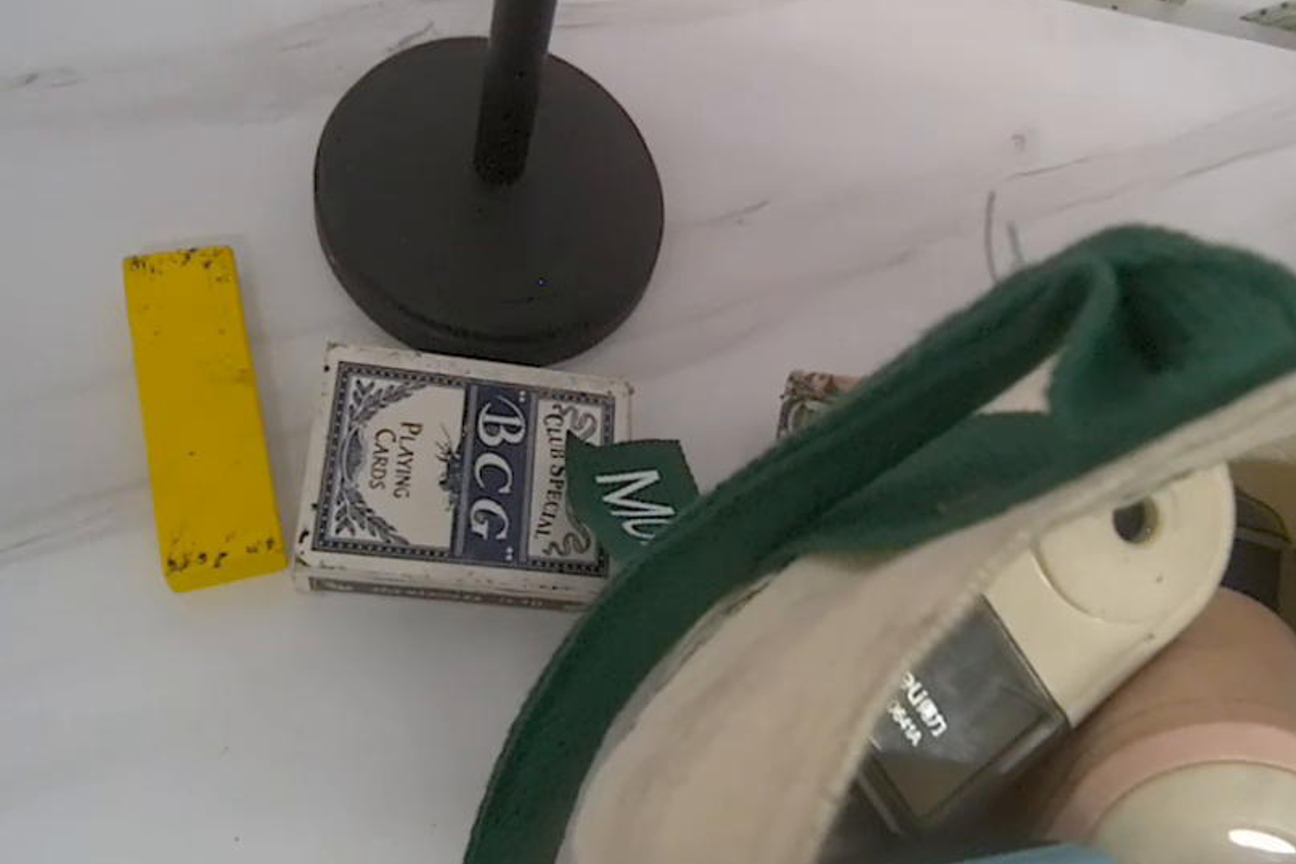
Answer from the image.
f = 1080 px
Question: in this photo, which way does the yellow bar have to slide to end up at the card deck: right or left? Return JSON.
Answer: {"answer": "right"}

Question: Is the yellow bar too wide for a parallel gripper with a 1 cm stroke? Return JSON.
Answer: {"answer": true}

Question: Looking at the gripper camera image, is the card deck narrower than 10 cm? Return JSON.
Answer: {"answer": true}

